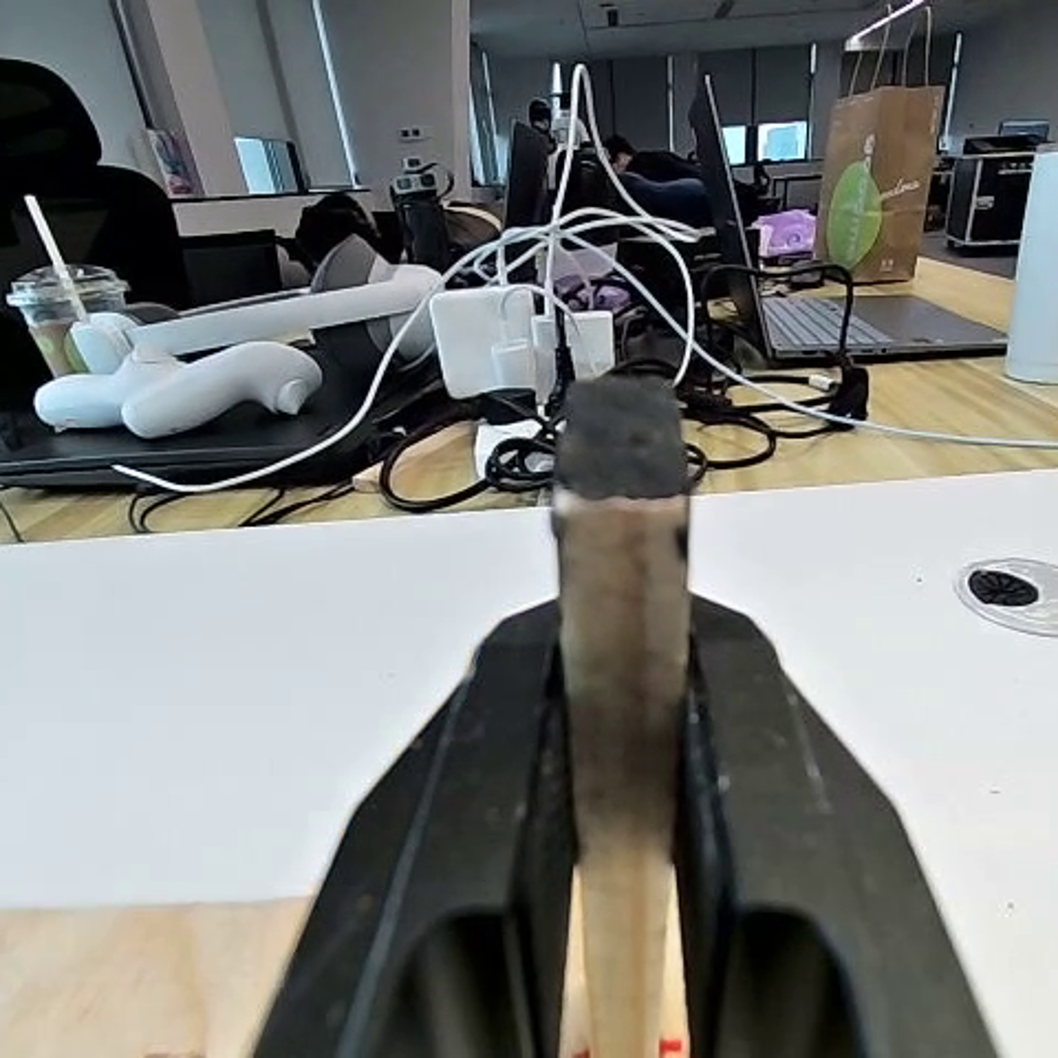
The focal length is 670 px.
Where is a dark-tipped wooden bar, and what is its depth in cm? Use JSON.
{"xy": [620, 552], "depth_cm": 6.3}
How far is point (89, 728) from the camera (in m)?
0.246
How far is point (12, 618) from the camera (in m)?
0.317
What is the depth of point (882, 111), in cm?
101.1
